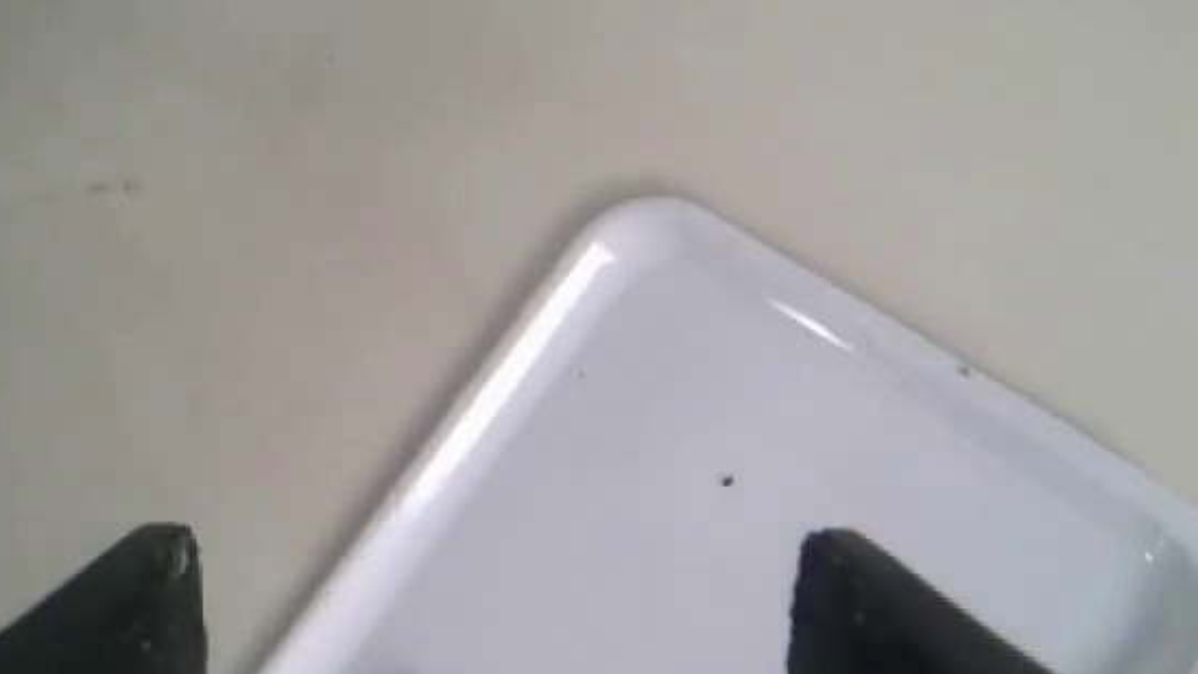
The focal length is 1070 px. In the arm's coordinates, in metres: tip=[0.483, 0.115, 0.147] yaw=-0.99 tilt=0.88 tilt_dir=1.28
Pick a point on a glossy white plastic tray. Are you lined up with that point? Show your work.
Glossy white plastic tray: pixel (559, 598)
Spot straight below the gripper: (935, 610)
Gap right in the picture: about -0.102 m
Gap up in the picture: about 0.001 m
Picture right, in the arm's axes = (cos(yaw), sin(yaw)) = (cos(-0.99), sin(-0.99)) = (0.549, -0.836)
Picture up, in the arm's axes = (-sin(yaw), cos(yaw)) = (0.836, 0.549)
Move = gap right * picture right + gap up * picture up = -0.102 * (0.549, -0.836) + 0.001 * (0.836, 0.549) = (-0.055, 0.086) m
New position = tip + move = (0.483, 0.115) + (-0.055, 0.086) = (0.428, 0.201) m
Length of the move = sqrt((-0.055)^2 + 0.086^2) = 0.102 m
Lined up (within 0.02 m)? 0.102 >= 0.02, so no
